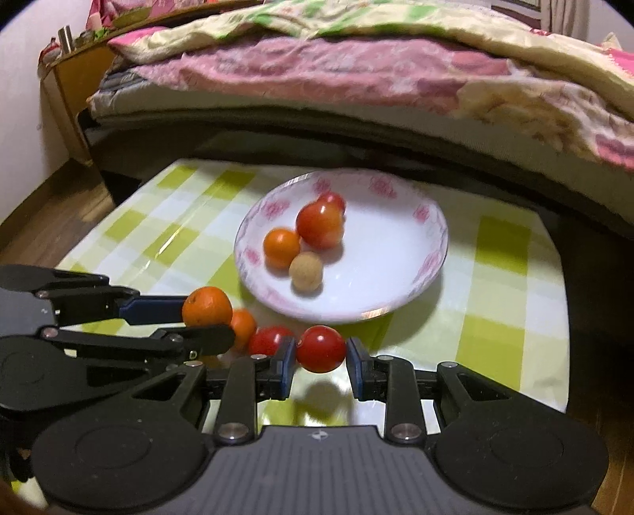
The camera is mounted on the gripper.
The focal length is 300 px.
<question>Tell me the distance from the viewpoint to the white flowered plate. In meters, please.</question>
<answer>0.252 m, roughly.</answer>
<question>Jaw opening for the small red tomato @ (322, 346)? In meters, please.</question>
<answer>I'd estimate 0.023 m.</answer>
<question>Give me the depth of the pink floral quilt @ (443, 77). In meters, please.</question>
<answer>The camera is 0.194 m from the pink floral quilt @ (443, 77).</answer>
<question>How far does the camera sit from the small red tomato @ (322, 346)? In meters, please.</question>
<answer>Somewhere near 0.133 m.</answer>
